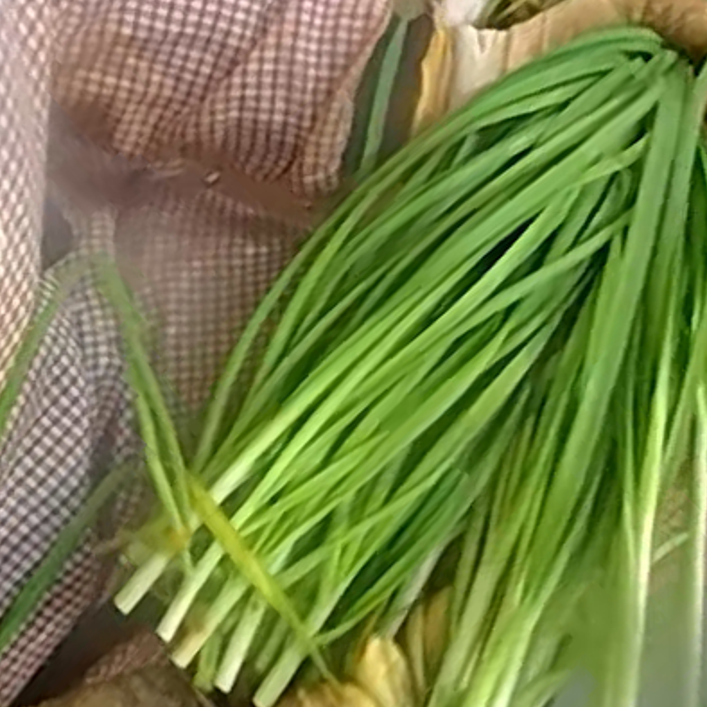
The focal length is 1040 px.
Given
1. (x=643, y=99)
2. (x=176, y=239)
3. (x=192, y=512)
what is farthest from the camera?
(x=176, y=239)

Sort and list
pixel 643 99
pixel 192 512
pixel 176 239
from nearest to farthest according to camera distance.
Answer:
pixel 192 512, pixel 643 99, pixel 176 239

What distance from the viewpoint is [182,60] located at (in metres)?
0.403

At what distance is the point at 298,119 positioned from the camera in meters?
0.408

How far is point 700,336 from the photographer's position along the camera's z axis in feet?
1.219

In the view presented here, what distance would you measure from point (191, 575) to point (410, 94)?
0.694ft

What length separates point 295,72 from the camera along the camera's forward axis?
40.1 cm

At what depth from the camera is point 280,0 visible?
403 mm

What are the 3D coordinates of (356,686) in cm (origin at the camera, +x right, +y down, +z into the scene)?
(0.0, 10.1, 32.1)

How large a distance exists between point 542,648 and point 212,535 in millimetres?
109

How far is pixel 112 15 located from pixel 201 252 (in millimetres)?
114

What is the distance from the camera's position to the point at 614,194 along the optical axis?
37.3 centimetres

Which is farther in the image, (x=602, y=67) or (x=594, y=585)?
(x=602, y=67)

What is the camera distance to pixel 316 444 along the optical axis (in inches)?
13.48

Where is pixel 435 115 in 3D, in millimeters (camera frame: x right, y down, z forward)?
(33, -96, 419)

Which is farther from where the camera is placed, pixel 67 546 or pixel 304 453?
pixel 67 546

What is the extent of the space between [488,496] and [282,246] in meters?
0.164

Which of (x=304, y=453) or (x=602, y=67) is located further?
(x=602, y=67)

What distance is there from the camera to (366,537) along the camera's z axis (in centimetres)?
33.9

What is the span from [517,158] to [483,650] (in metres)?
0.174

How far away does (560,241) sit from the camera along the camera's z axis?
1.186 feet

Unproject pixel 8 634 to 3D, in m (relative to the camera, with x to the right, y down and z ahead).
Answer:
(-0.132, 0.107, 0.393)

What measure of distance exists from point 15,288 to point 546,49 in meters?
0.245
